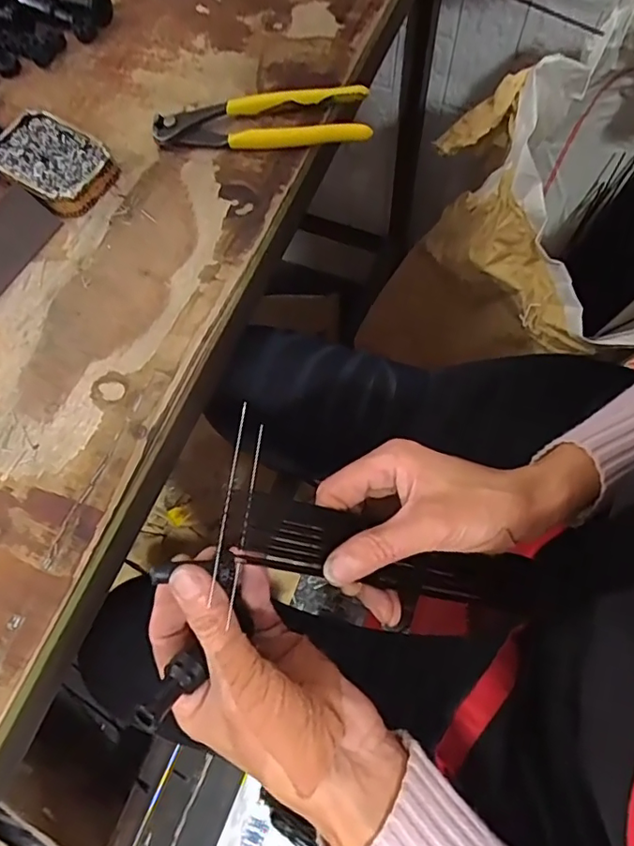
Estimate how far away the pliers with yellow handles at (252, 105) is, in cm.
42.1
